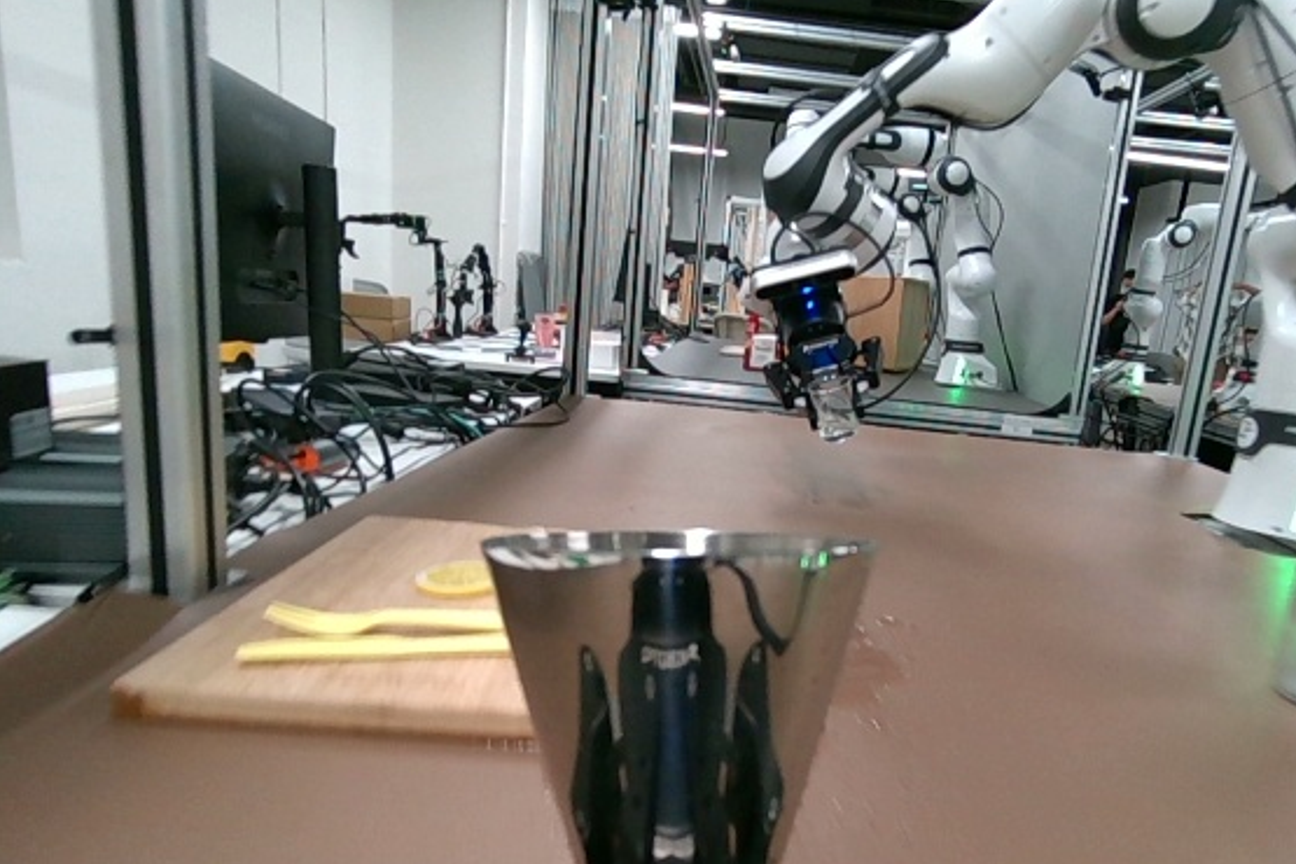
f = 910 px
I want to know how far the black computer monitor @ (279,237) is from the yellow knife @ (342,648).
Looks like 931 millimeters.
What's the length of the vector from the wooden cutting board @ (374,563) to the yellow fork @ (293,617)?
That's roughly 125 millimeters.
